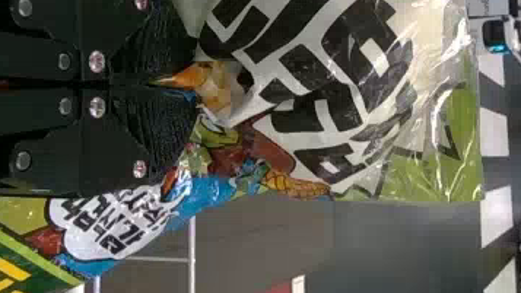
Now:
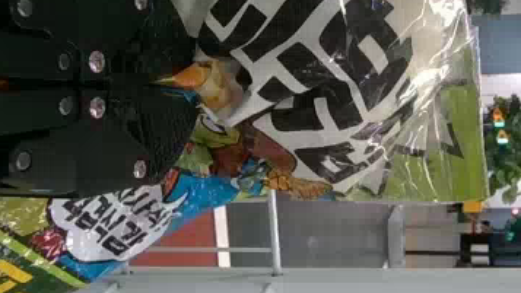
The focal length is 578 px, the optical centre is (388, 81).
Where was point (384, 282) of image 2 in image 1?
out of view
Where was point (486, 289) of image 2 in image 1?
out of view
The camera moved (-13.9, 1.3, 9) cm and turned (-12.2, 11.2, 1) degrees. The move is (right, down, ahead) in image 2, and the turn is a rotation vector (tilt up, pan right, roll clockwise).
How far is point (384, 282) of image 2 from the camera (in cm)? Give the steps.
Same point in image 1: out of view, so can't triangulate
Estimated depth ≈ 25.1 cm
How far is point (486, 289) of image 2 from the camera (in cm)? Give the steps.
Same point in image 1: out of view, so can't triangulate
Estimated depth ≈ 24.6 cm
